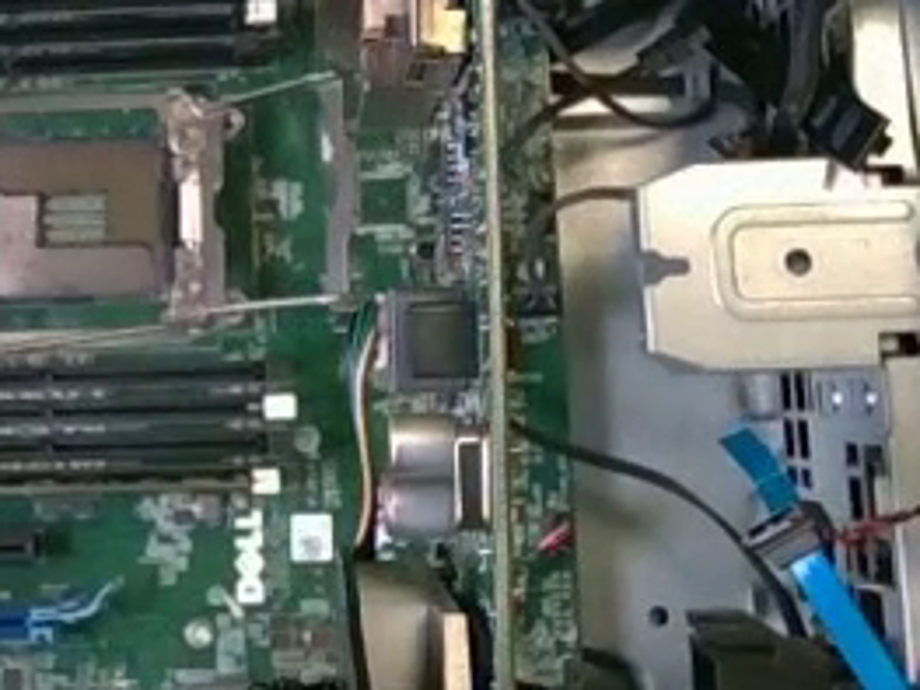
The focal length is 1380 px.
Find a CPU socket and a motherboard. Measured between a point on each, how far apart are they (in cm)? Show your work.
CPU socket: at (71, 201), depth ≈ 41.5 cm
Motherboard: at (22, 323), depth ≈ 41.0 cm
Gap in the image plane ≈ 3.9 cm
Depth gap = 41.5 − 41.0 = 0.5 cm
Straight-line distance = √(gap in the image plane² + depth gap²) = √(3.9² + 0.5²) = 3.9 cm
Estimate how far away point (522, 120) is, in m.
0.41
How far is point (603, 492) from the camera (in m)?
0.40
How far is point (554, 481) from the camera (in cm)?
39.4
